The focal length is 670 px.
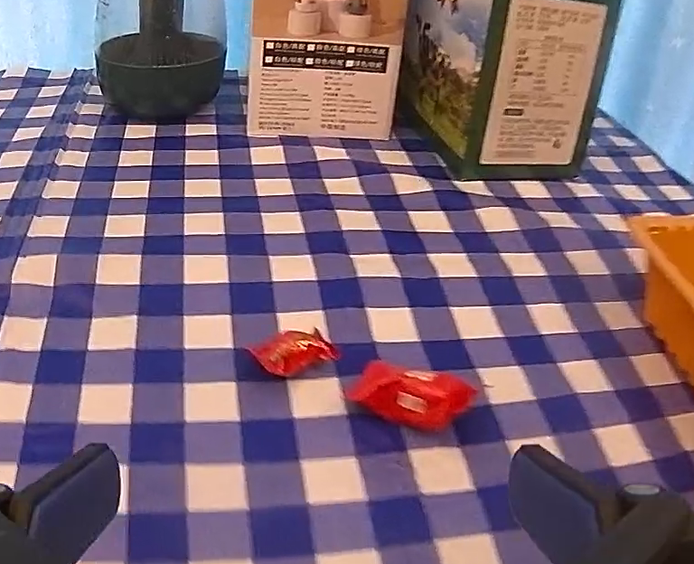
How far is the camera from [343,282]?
0.437 meters

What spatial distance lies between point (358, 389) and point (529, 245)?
213mm

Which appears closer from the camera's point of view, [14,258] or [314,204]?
[14,258]

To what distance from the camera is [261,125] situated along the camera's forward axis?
1.951 ft

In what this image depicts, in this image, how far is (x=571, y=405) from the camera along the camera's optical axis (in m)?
0.376

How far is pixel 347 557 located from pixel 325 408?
0.090 meters

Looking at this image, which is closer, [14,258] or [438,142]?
[14,258]

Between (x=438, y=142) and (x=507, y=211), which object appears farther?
(x=438, y=142)

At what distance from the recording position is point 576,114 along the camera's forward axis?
21.98 inches

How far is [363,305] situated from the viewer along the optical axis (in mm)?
422

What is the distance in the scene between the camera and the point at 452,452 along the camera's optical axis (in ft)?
1.113

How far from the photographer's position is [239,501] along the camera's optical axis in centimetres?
30.0

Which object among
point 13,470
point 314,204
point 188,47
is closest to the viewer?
point 13,470

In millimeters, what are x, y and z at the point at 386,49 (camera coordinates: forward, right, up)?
(568, 36, 204)

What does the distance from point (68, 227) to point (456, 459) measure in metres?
0.305

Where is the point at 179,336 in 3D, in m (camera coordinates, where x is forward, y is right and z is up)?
(0.381, -0.097, -0.031)

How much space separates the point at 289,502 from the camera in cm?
30.4

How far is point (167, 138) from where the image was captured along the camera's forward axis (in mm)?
577

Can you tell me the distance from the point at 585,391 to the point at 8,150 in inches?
19.50

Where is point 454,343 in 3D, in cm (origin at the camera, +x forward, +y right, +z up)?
(40.9, 6.5, -3.7)

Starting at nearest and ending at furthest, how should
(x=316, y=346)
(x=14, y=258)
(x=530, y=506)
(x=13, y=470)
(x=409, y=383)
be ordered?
(x=530, y=506)
(x=13, y=470)
(x=409, y=383)
(x=316, y=346)
(x=14, y=258)

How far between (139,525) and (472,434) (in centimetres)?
17.7

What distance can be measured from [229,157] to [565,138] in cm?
29.4
